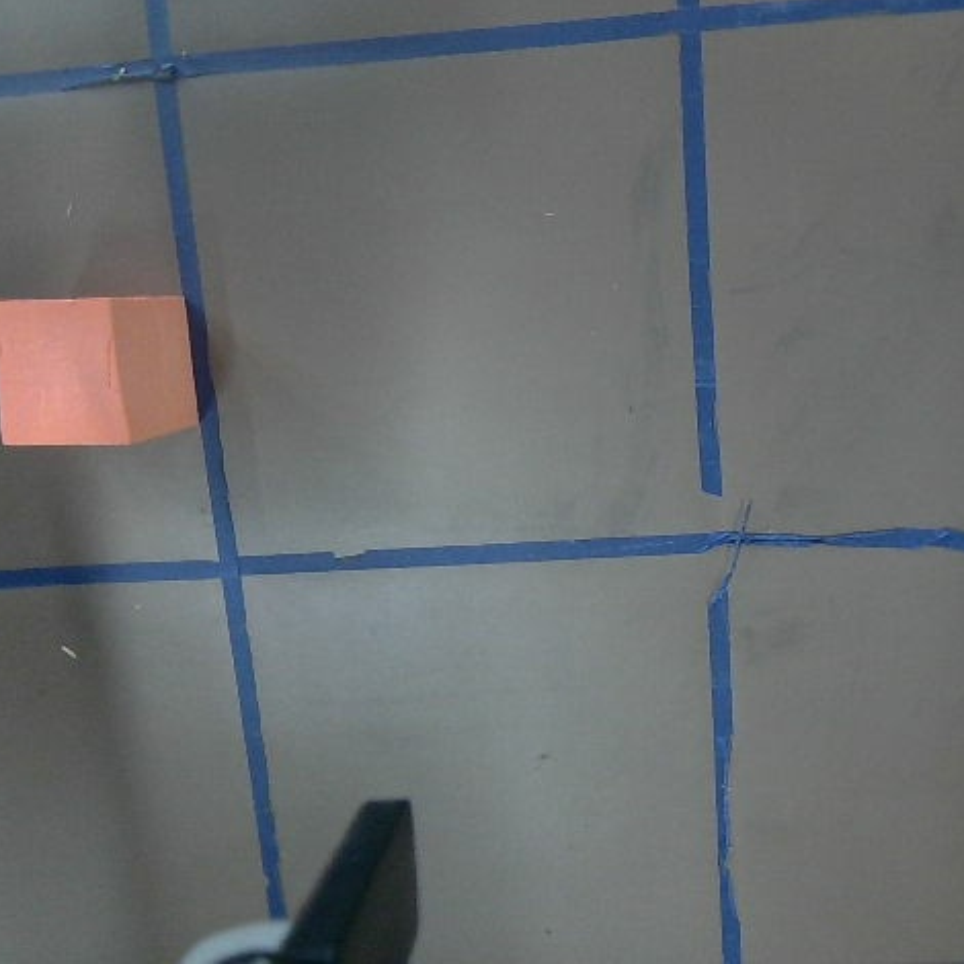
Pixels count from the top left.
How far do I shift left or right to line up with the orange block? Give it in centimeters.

left: 24.1 centimeters

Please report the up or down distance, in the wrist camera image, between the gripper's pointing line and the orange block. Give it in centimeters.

up: 7.6 centimeters

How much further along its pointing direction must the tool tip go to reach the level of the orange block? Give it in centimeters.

about 24.9 centimeters

